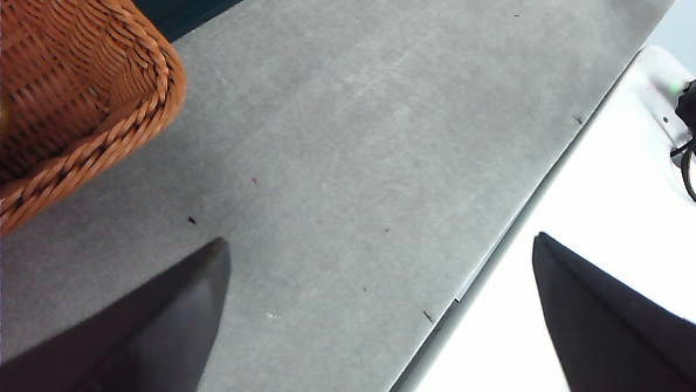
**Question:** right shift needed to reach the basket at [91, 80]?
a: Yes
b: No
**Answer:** b

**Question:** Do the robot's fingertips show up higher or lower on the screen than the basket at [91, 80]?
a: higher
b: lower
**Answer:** b

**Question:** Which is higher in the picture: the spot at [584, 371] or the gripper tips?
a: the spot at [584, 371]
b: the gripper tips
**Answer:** b

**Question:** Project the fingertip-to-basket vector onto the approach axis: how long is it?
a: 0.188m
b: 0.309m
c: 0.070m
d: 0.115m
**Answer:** a

